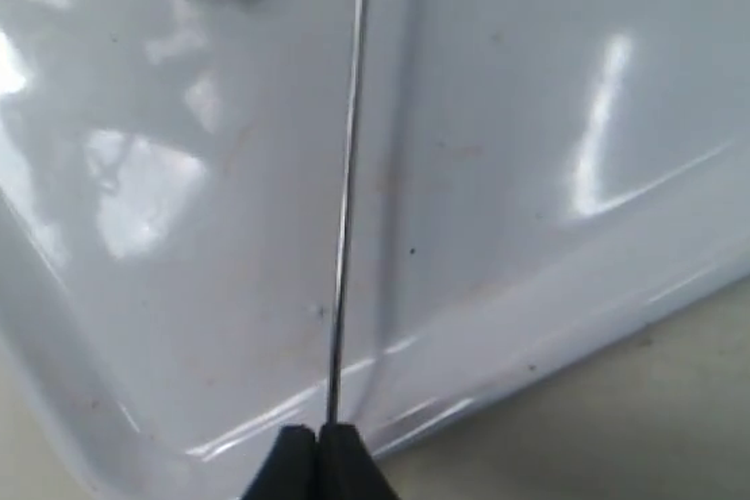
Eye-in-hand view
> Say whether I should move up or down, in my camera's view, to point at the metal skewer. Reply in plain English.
Camera frame says up.
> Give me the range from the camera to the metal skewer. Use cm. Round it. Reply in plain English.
13cm from the camera.
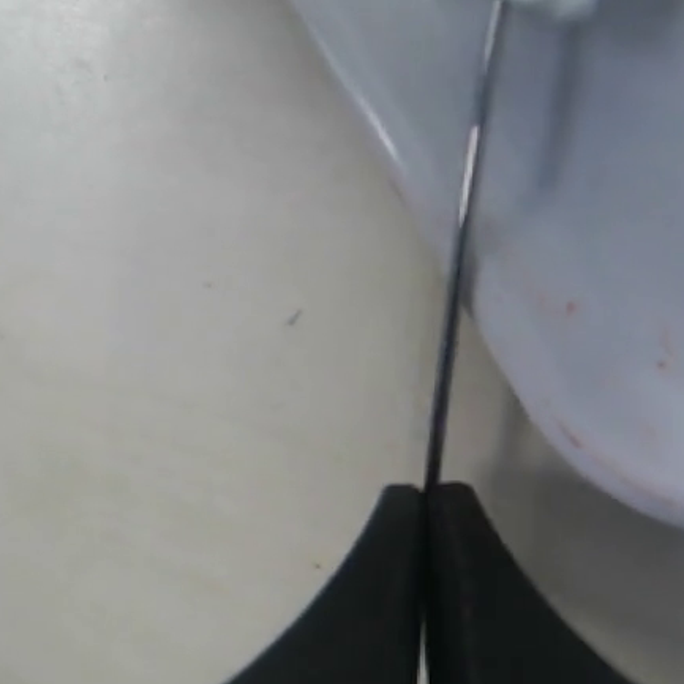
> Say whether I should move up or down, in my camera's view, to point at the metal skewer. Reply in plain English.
Camera frame says up.
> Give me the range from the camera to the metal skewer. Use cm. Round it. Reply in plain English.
13cm from the camera.
